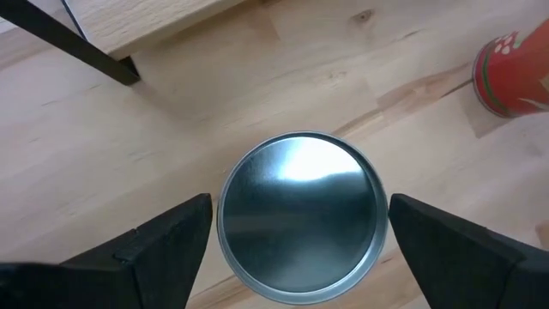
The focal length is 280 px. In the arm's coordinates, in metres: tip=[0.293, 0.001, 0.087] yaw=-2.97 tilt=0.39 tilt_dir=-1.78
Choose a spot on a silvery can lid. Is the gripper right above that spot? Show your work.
Silvery can lid: at (300, 215)
Spot straight below the gripper: (302, 205)
Error right in the image ≈ -0.001 m
Error up in the image ≈ -0.005 m
Image right, in the arm's axes = (cos(yaw), sin(yaw)) = (cos(-2.97), sin(-2.97)) = (-0.985, -0.171)
Image up, in the arm's axes = (-sin(yaw), cos(yaw)) = (0.171, -0.985)
Move = error right · image right + error up · image up = -0.001 · (-0.985, -0.171) + (-0.005) · (0.171, -0.985) = (0.000, 0.005) m
Target = tip + move = (0.293, 0.001) + (0.000, 0.005) = (0.293, 0.006) m
Distance to move = √(0.000² + 0.005²) = 0.005 m
Lined up (within 0.02 m)? 0.005 < 0.02, so yes
